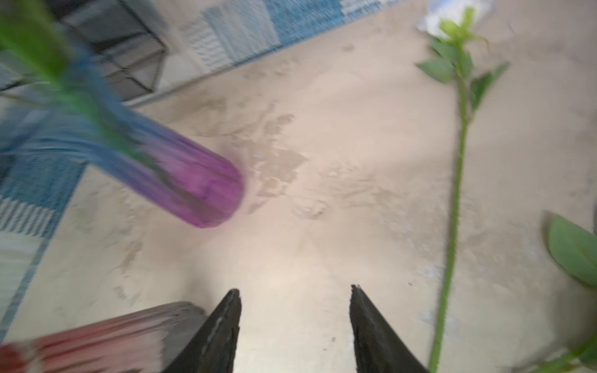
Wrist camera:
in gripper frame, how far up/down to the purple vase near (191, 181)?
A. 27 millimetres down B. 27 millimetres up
A.
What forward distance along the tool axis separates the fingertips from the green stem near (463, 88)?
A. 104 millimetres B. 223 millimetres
B.
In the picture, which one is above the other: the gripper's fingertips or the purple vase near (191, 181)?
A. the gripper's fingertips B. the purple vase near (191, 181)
B.
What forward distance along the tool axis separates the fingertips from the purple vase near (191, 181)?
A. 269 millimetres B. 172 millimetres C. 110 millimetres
B.
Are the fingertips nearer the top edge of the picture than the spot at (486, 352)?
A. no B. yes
B.
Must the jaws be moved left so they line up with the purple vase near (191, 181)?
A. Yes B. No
A.
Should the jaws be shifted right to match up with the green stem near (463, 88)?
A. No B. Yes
B.
